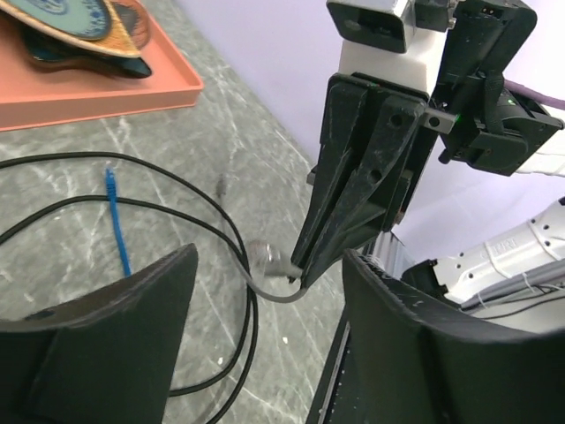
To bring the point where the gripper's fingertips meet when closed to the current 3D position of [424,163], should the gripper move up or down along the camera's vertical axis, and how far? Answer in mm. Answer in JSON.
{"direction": "up", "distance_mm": 51}

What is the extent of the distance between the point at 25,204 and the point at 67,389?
1.115ft

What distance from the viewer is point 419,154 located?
224 mm

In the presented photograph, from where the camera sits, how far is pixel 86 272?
13.15 inches

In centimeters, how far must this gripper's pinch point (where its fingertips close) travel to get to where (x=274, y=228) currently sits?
41.5

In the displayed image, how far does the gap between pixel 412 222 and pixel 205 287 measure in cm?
58.4

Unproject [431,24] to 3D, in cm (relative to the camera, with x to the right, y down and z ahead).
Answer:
(7.6, -9.7, 17.4)

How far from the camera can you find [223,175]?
54.8cm

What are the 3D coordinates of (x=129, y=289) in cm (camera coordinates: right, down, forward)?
(-4.2, 2.1, 9.5)

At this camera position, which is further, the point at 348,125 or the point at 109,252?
the point at 109,252

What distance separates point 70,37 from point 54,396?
41.4cm

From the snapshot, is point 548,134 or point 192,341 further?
point 192,341

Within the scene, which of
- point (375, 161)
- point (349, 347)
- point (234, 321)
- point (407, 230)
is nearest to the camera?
point (375, 161)

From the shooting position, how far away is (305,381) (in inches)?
17.55

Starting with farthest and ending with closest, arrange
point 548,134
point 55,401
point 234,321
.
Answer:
1. point 234,321
2. point 548,134
3. point 55,401

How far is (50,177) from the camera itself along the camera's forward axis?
359 millimetres

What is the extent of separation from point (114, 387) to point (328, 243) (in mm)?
147

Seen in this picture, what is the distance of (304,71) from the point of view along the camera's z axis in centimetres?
74.3

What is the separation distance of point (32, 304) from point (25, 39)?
273mm

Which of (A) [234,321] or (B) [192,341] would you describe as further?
(A) [234,321]

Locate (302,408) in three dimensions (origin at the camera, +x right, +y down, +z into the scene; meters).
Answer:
(0.026, 0.238, 0.420)

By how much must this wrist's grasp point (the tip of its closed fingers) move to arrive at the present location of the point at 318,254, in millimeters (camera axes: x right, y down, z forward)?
(28, 7, 58)

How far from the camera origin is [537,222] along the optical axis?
47.2 centimetres

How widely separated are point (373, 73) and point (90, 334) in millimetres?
200

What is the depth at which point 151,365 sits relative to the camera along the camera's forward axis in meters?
0.10

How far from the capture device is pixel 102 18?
0.45 meters

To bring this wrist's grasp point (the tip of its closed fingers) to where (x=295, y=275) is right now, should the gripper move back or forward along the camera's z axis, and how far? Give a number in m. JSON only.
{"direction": "forward", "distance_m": 0.051}
